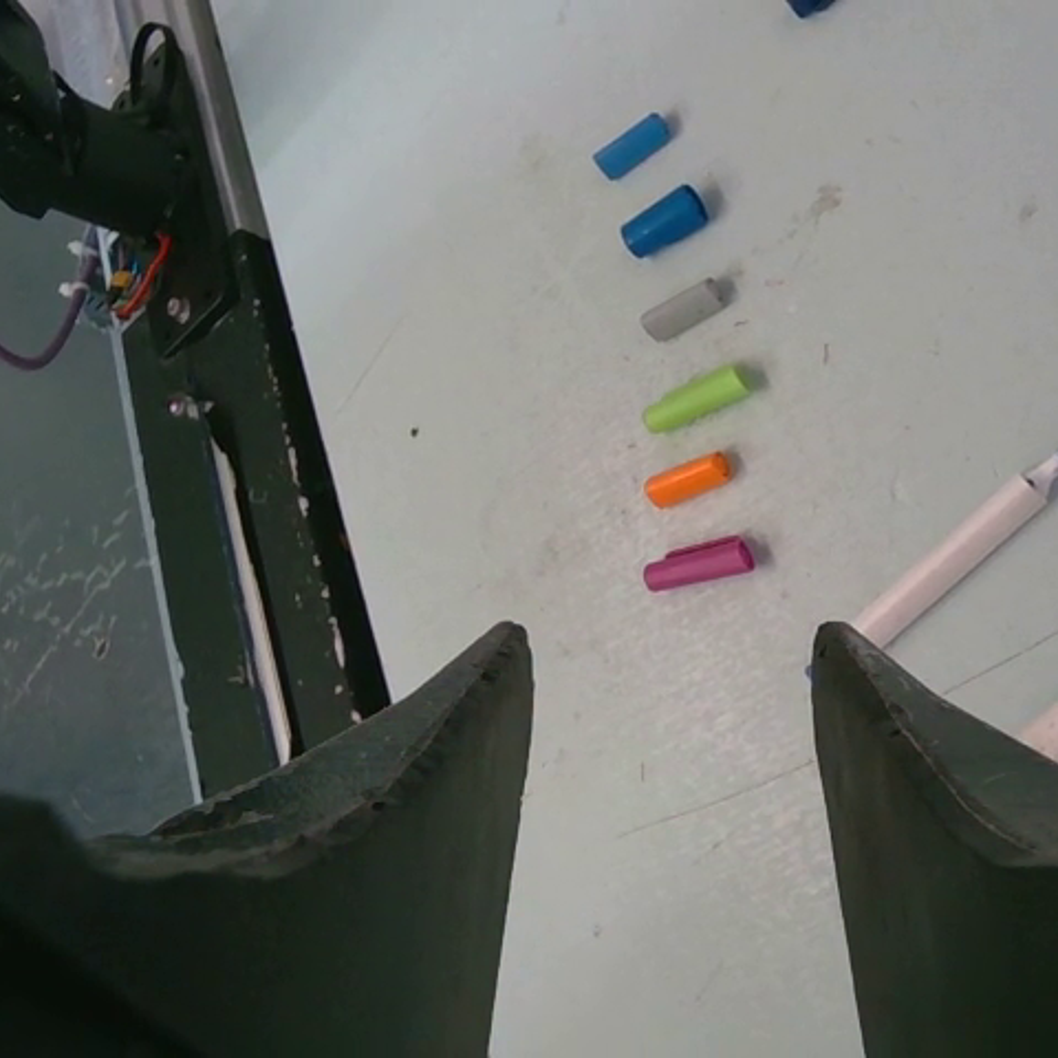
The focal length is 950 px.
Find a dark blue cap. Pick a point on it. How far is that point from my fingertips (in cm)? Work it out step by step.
Where the fingertips would meet: pixel (668, 644), depth ≈ 14.9 cm
Dark blue cap: pixel (675, 214), depth ≈ 35.5 cm
Forward = object depth - fingertip depth = 35.5 - 14.9 = 20.6 cm
Right of the fingertips ≈ 0.1 cm
Down from the fingertips ≈ -13.6 cm
Total distance = √(forward² + right² + down²) = √(20.6² + 0.1² + (-13.6)²) = 24.7 cm
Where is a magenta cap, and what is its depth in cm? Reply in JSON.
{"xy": [715, 560], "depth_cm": 33.2}
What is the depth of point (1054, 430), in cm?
28.6
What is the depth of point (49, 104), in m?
0.463
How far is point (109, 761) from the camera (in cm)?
52.9
